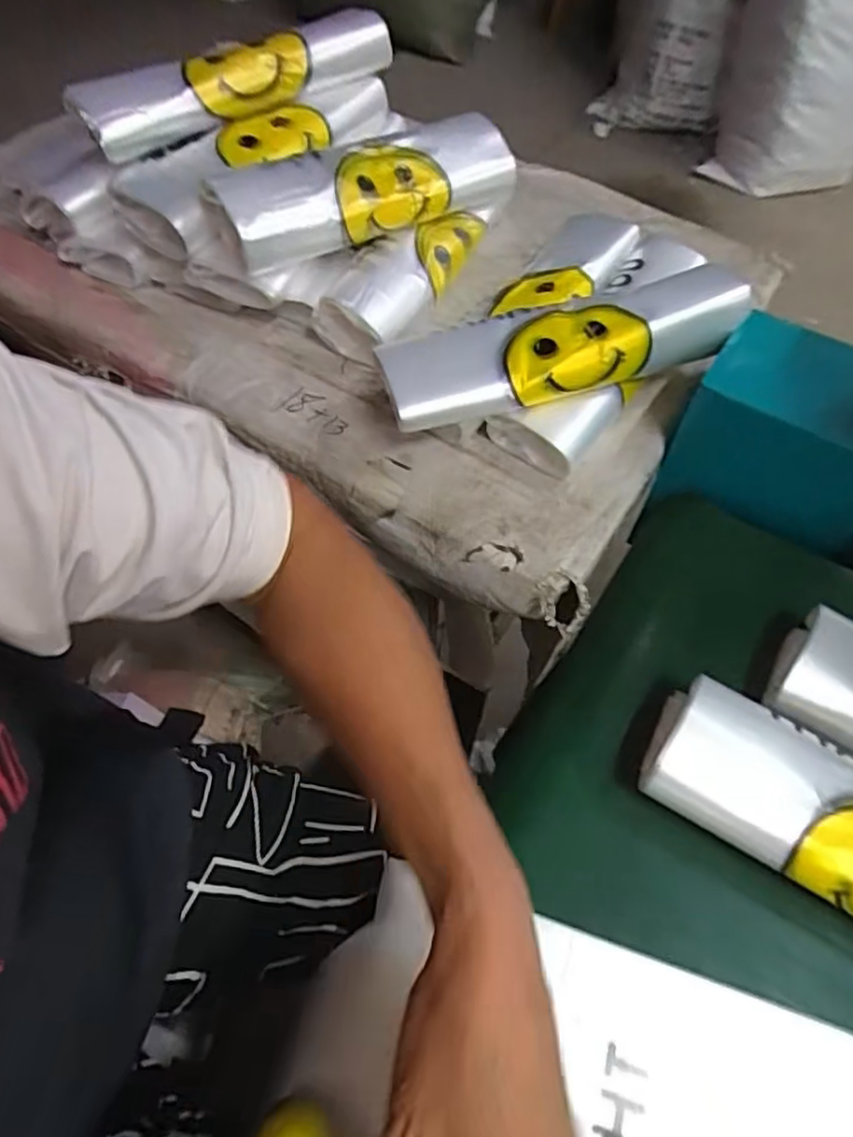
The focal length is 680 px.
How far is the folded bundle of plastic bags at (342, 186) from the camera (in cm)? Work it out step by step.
Endpoints: (211, 234), (508, 147)
Actual size ≈ 29.0 cm
Apparent size = sqrt((508 - 211)^2 + (234 - 147)^2) = 309 px
Distance from the camera = focal length * actual size / apparent size = 680 * 29.0 / 309 = 63.8 cm
